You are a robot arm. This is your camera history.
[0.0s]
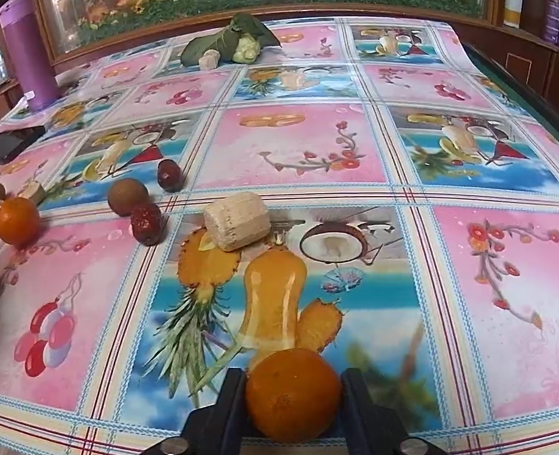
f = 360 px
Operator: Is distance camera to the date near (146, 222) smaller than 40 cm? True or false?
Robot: true
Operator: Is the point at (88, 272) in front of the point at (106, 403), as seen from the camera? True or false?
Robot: false
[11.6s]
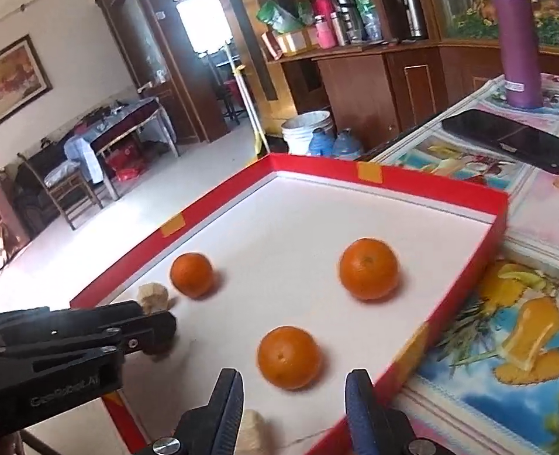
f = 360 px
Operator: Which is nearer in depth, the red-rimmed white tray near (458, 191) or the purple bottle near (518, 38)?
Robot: the red-rimmed white tray
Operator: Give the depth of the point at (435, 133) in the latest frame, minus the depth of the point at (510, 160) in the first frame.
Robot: 16.1 cm
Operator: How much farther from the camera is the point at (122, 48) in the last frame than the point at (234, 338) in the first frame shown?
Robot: 415.5 cm
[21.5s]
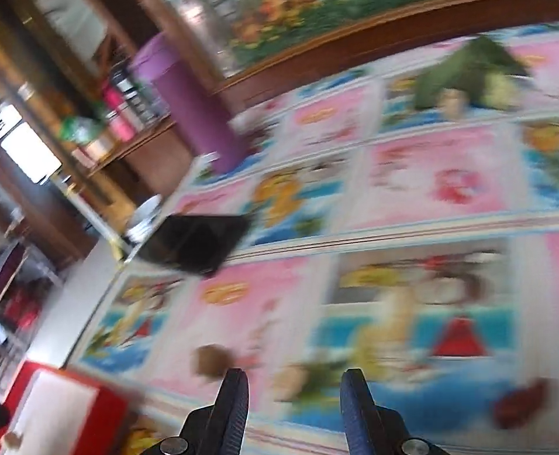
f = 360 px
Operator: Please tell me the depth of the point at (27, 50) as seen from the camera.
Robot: 158.4 cm
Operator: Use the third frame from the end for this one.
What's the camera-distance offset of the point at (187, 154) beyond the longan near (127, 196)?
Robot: 6.0 cm
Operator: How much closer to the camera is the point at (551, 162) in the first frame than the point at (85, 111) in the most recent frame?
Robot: 166.7 cm
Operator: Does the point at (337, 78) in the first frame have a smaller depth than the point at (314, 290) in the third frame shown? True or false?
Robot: false
